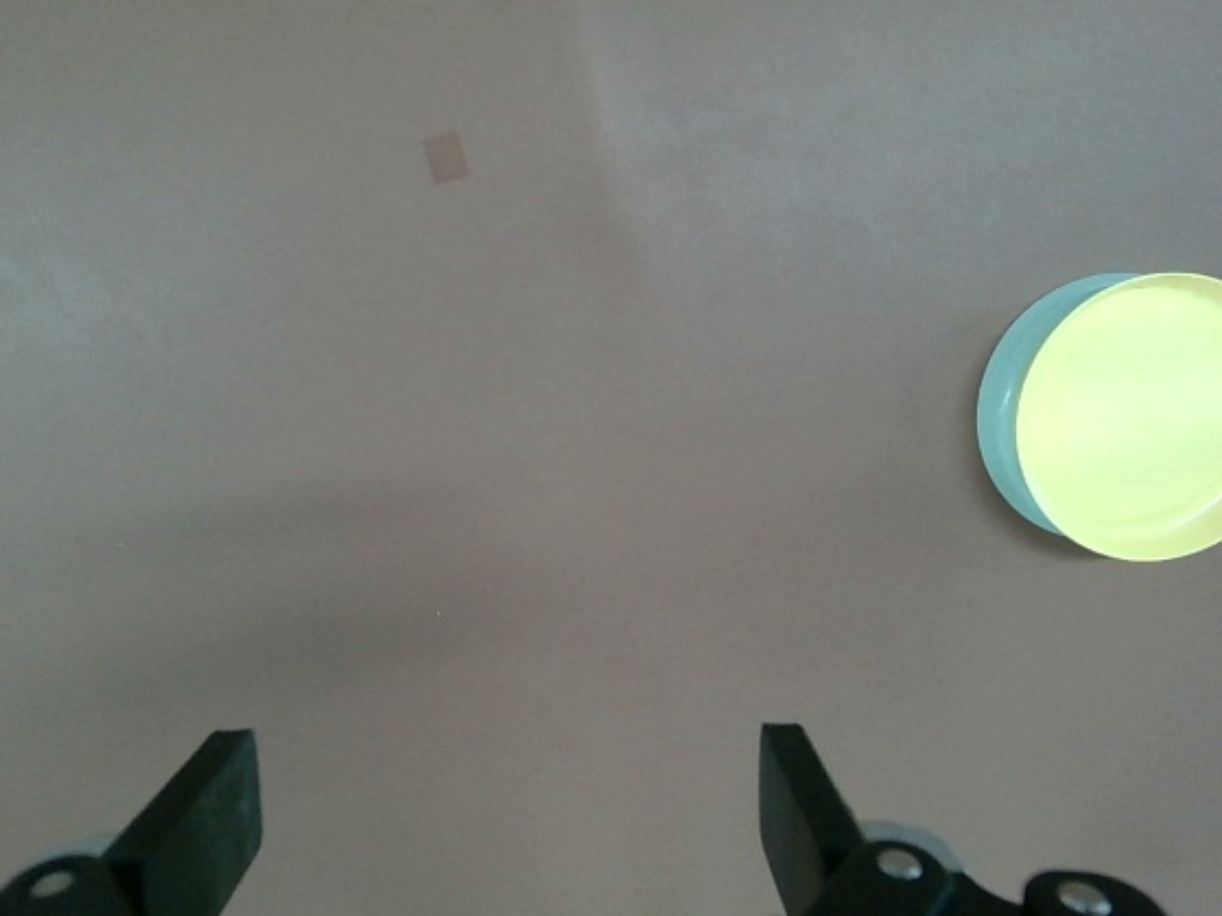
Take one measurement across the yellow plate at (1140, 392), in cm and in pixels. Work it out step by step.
True size ≈ 18.0 cm
Edges: (1137, 278), (1137, 560)
Size in the image = 560 - 278 = 282 px
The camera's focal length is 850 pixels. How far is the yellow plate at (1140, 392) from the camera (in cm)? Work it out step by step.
Depth = focal length × true size / size in the image = 850 × 18.0 / 282 = 54.3 cm
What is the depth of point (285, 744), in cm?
59.9
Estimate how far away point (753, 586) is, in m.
0.584
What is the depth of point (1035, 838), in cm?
61.2
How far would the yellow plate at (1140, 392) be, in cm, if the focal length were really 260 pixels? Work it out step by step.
Depth = focal length × true size / size in the image = 260 × 18.0 / 282 = 16.6 cm
